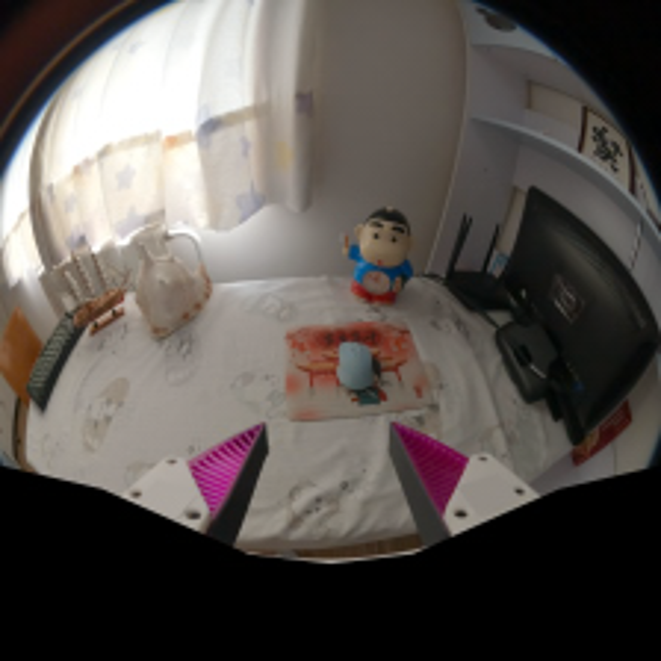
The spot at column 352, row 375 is 3 cm above the table.
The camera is 40 cm above the table.
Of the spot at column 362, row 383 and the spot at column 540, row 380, the spot at column 362, row 383 is lower.
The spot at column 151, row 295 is 9 cm above the table.
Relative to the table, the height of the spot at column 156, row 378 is 0 cm.
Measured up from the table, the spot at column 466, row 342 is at 0 cm.
